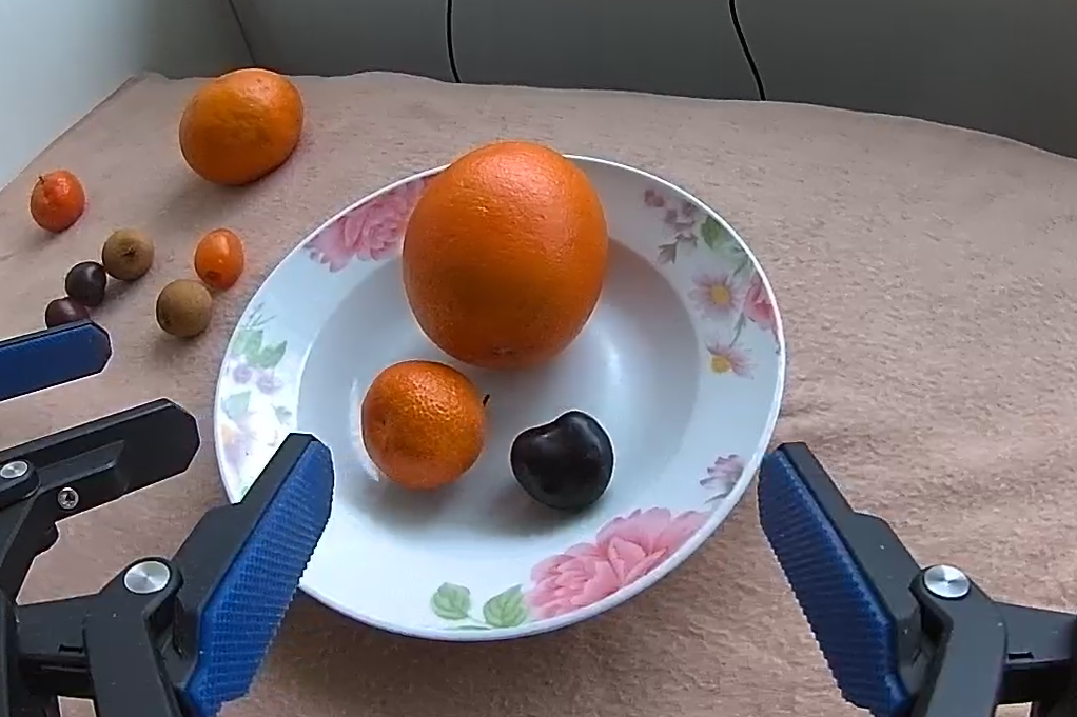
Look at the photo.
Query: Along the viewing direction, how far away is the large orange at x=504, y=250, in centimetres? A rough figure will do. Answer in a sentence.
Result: The large orange at x=504, y=250 has a depth from the camera of 18 centimetres.
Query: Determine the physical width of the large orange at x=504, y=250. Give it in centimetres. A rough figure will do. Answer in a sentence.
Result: From the image, the width of the large orange at x=504, y=250 is estimated at 6 centimetres.
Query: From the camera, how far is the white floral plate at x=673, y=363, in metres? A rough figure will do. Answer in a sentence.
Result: The white floral plate at x=673, y=363 lies at roughly 0.20 metres from the camera.
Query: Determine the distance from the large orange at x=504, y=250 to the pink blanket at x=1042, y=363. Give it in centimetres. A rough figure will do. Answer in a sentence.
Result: The vector from the large orange at x=504, y=250 to the pink blanket at x=1042, y=363 has a length of 20 centimetres.
